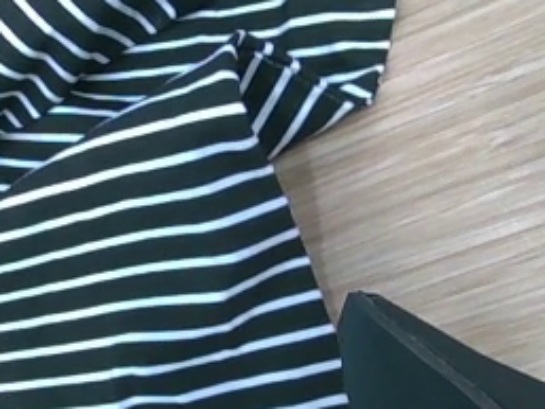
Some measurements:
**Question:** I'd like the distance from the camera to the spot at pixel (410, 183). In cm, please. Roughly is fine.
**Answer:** 24 centimetres from the camera.

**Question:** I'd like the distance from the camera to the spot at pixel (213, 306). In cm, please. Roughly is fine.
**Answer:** 22 centimetres from the camera.

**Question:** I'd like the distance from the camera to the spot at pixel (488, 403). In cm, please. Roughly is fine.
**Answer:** 10 centimetres from the camera.

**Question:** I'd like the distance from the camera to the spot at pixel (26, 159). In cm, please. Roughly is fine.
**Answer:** 27 centimetres from the camera.

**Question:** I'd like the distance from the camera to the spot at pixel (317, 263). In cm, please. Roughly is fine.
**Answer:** 24 centimetres from the camera.

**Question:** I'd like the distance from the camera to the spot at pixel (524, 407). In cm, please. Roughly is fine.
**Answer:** 10 centimetres from the camera.

